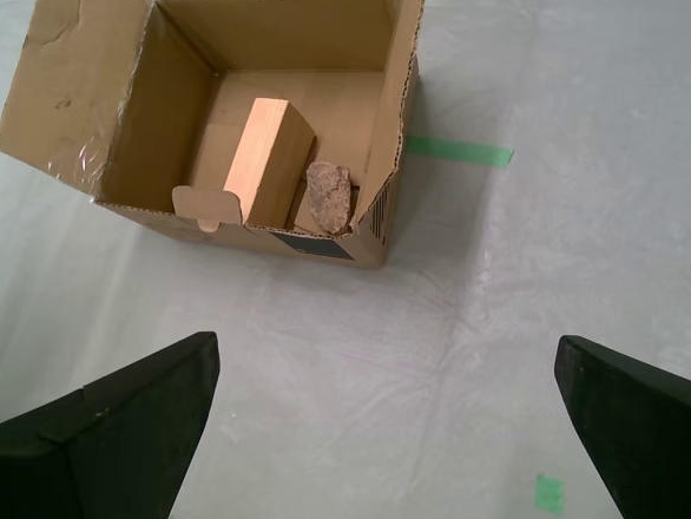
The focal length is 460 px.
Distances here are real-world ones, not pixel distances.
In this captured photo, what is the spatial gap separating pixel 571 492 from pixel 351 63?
16.26 inches

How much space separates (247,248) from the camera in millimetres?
438

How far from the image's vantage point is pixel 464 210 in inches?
15.76

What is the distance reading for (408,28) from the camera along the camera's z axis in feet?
0.951

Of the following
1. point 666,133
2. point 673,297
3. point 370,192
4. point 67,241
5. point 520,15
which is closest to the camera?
point 370,192

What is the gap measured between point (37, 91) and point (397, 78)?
0.957 feet

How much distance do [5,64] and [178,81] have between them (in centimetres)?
35.2

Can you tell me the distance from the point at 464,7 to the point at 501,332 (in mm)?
316

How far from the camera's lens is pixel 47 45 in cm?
37.4

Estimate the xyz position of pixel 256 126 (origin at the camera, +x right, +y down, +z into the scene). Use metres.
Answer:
(-0.076, -0.114, 0.397)

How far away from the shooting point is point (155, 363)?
0.281 feet

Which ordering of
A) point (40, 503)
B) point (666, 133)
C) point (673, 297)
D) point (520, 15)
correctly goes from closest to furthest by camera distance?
point (40, 503), point (673, 297), point (666, 133), point (520, 15)

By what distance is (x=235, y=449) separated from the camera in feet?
1.319

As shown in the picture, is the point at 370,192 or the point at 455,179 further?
the point at 455,179

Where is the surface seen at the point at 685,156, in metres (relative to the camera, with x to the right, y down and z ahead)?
(0.272, -0.083, 0.365)

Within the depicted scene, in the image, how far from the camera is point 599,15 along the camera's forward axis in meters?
0.411

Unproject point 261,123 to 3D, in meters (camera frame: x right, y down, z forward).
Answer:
(-0.072, -0.117, 0.397)

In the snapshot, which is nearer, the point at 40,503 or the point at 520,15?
the point at 40,503

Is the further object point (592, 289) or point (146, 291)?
point (146, 291)

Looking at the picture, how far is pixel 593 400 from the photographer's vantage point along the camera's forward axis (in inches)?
3.62

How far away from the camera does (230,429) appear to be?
0.408 m

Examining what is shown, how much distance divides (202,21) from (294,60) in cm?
9.1

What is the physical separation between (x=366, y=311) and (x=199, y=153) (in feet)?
0.809
